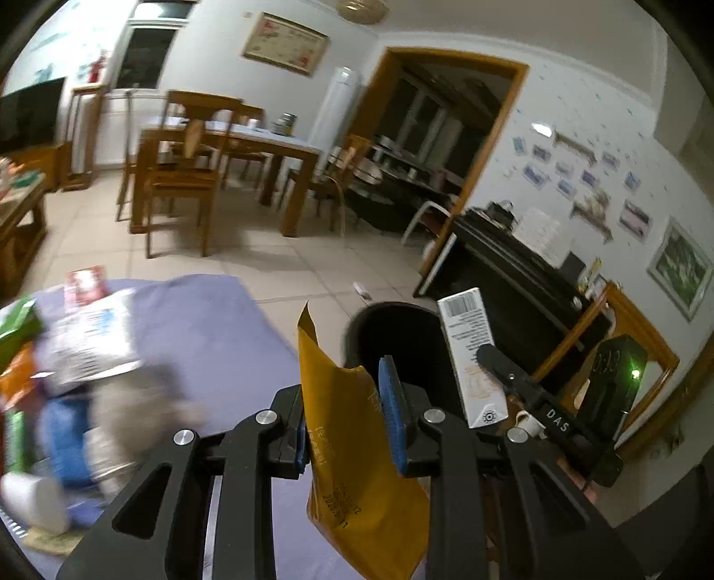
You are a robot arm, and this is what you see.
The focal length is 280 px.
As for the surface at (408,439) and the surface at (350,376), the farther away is the surface at (350,376).
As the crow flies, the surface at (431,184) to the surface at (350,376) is 4.63 meters.
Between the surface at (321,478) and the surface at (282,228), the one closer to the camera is the surface at (321,478).
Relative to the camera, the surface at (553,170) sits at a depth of 1.52 meters.
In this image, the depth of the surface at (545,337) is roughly 1.41 meters.
